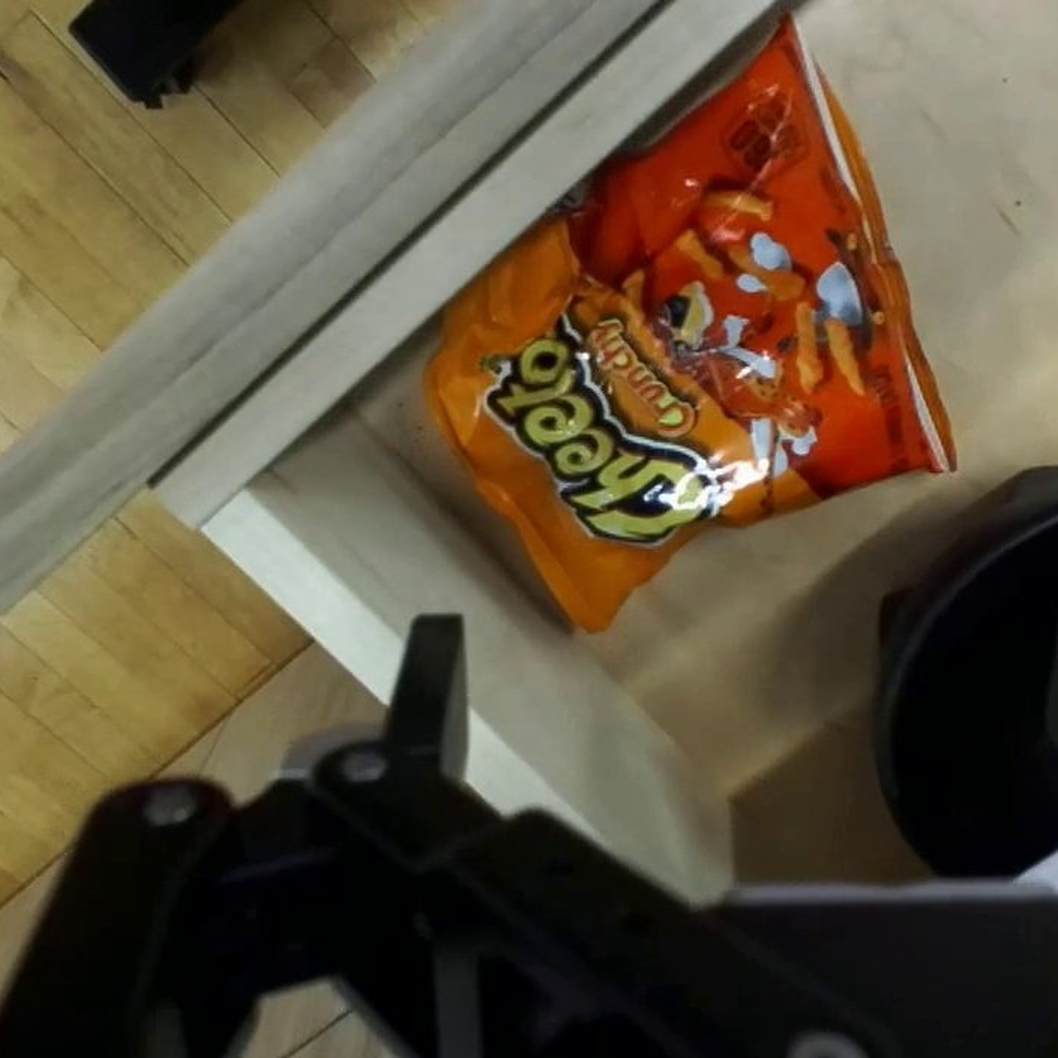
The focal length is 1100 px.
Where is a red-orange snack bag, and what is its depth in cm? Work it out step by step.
Pixel: (682, 387)
Edges: (449, 437), (885, 236)
Size in the image = sqrt((885 - 449)**2 + (437 - 236)**2) = 480 px
Real size ~ 11.0 cm
Depth = focal length * real size / size in the image = 1100 * 11.0 / 480 = 25.2 cm
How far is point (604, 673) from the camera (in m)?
0.319
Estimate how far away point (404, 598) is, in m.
0.246
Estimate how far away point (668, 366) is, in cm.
25.2
